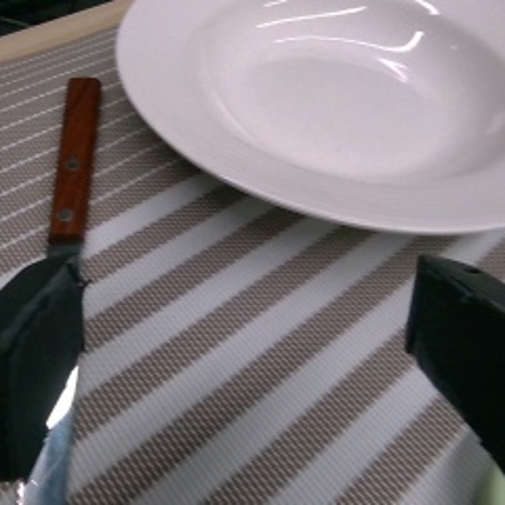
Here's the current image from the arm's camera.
Suppose the image is mirrored across its horizontal midline. Is the white plate @ (x=409, y=116) then left or right of centre?
right

Which way should the gripper drift, right or left, to bump into the white plate @ (x=409, y=116)?
right

